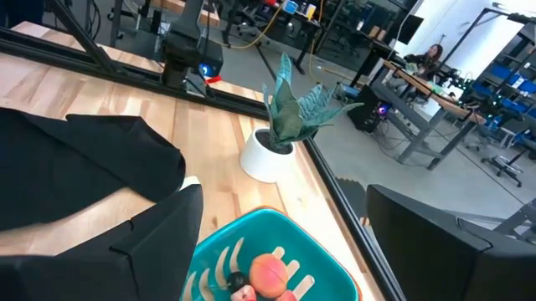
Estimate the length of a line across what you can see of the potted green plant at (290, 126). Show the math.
Actual size ≈ 21.8 cm
Opposite edges: (256, 178), (318, 84)
Apparent size = √((318 − 256)² + (178 − 84)²) = 113 px
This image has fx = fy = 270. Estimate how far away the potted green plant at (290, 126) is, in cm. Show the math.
Depth = focal length × actual size / apparent size = 270 × 21.8 / 113 = 52.1 cm
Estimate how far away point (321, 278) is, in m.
0.35
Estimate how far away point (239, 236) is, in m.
0.33
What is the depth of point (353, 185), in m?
2.32
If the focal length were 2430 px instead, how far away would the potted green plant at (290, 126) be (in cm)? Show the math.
Depth = focal length × actual size / apparent size = 2430 × 21.8 / 113 = 468.8 cm
